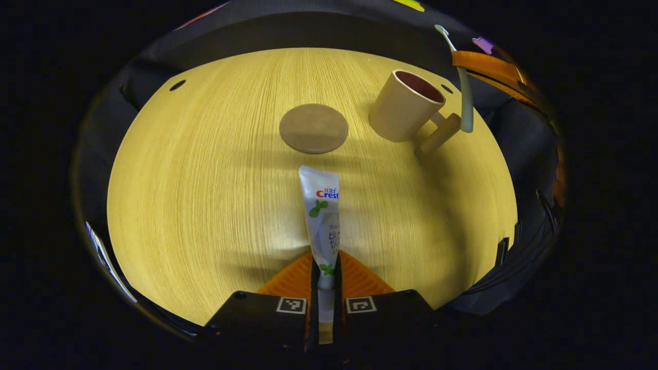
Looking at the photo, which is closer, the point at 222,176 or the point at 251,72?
the point at 222,176

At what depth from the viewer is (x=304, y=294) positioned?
7.7cm

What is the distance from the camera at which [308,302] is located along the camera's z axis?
0.069 metres

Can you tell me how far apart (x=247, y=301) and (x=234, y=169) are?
0.157m

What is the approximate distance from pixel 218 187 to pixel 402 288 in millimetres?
266

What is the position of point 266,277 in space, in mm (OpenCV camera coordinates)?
(-64, 108, 142)

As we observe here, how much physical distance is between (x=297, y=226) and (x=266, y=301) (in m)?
0.103

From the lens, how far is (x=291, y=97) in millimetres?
208

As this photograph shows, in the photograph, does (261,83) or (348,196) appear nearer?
(348,196)

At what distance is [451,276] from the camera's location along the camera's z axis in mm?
169

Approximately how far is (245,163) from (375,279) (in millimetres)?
182

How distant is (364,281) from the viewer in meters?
0.090

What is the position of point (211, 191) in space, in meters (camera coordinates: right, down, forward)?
(-0.136, 0.005, 0.158)

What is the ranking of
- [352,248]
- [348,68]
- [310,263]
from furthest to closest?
[348,68] > [352,248] > [310,263]

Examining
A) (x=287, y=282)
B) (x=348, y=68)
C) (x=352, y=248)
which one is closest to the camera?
(x=287, y=282)

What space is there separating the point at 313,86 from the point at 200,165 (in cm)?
21.9

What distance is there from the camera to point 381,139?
8.20 inches

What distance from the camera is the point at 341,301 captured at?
0.231 feet

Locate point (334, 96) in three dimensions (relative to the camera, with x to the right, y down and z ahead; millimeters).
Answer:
(11, -160, 219)

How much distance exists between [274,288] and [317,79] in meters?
0.322

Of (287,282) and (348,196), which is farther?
(348,196)

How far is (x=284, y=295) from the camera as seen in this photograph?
74 millimetres

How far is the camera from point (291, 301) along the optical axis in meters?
0.065
